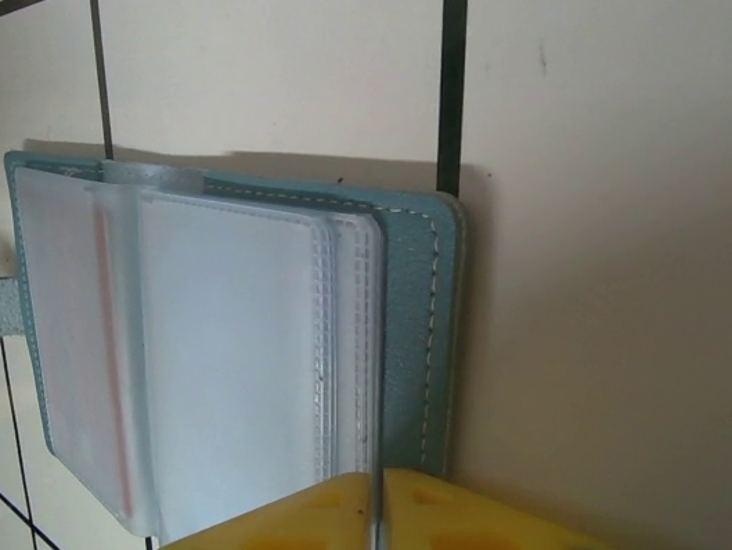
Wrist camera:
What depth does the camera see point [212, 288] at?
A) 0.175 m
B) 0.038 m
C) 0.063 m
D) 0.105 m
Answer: D)
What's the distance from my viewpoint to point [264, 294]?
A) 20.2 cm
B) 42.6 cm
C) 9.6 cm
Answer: C)
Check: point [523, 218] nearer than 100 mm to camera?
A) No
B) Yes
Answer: B)
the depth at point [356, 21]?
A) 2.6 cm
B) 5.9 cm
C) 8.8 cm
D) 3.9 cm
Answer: C)
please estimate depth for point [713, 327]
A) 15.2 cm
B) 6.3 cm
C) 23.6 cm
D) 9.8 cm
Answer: B)
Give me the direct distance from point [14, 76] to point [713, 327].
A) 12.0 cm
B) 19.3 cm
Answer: B)
